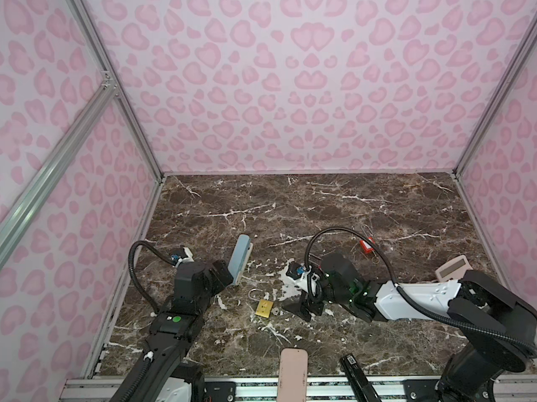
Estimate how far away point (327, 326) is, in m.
0.861
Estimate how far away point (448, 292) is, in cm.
51.3
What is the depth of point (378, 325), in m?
0.862
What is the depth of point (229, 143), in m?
1.160
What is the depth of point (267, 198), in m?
1.155
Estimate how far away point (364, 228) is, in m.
1.057
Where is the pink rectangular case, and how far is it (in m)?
(291, 398), 0.724 m
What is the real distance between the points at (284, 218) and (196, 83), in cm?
51.8
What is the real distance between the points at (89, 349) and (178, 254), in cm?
42.2
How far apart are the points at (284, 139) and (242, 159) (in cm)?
19.2
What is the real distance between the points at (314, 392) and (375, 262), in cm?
40.2
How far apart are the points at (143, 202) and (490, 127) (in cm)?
125.8
